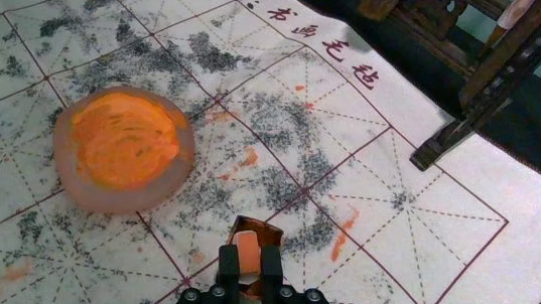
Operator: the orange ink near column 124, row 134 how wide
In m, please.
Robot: Approximately 0.067 m
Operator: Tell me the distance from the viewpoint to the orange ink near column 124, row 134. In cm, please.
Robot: Approximately 27.6 cm
